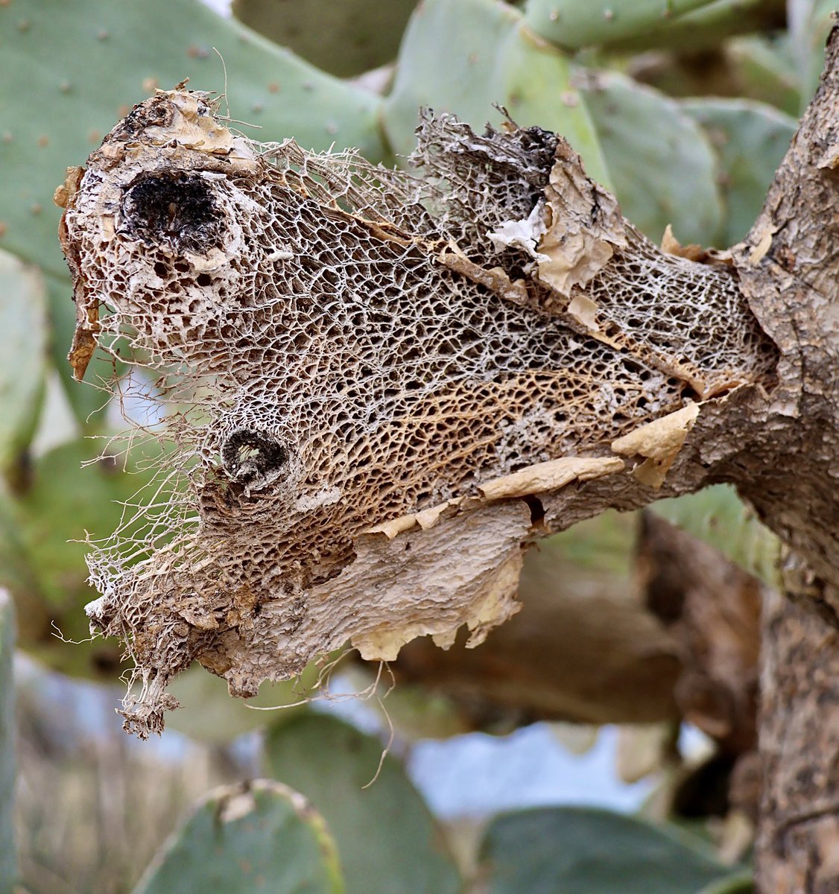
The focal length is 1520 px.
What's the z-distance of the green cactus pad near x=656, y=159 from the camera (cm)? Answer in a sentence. Along the camera's viewing axis, the green cactus pad near x=656, y=159 is 82.3 centimeters out.
